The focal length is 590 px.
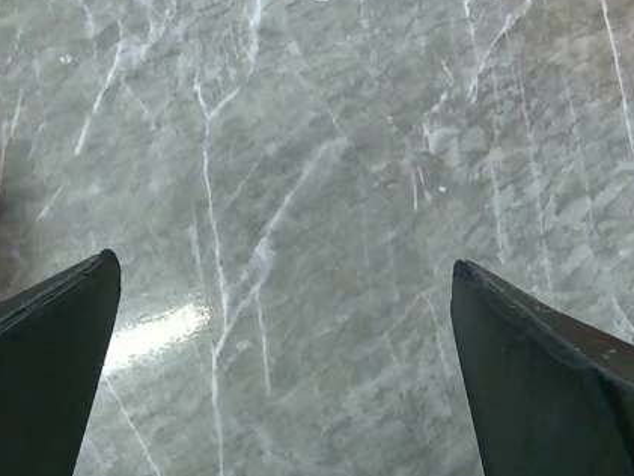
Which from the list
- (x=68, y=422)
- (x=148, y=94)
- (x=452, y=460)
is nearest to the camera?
(x=68, y=422)

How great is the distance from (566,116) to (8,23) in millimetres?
379

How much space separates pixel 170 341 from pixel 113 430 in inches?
2.17

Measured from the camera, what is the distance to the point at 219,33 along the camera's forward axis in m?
0.39

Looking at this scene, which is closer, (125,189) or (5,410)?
(5,410)

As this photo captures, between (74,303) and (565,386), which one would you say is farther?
(74,303)

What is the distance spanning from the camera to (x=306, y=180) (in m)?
0.37

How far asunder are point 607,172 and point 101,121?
333 millimetres

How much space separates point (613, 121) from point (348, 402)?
26.3 cm

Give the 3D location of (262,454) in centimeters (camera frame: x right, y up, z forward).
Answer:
(-3.0, -11.8, 33.0)

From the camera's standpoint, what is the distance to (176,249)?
350 millimetres

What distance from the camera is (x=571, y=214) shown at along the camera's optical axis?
1.259ft

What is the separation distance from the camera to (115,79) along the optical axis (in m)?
0.37

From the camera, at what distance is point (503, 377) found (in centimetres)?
11.1

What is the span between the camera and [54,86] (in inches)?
14.37

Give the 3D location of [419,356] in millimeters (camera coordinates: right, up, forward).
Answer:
(60, -69, 352)

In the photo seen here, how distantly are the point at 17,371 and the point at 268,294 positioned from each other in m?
0.25

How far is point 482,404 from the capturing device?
12.5 cm

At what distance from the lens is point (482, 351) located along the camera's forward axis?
12.4 centimetres

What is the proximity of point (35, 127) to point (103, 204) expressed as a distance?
6.7 cm

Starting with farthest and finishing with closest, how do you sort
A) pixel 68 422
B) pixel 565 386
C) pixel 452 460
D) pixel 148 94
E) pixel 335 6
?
pixel 335 6
pixel 148 94
pixel 452 460
pixel 68 422
pixel 565 386

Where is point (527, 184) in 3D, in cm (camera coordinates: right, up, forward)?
(13.8, 3.5, 38.5)

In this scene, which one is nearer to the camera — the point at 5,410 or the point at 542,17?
the point at 5,410
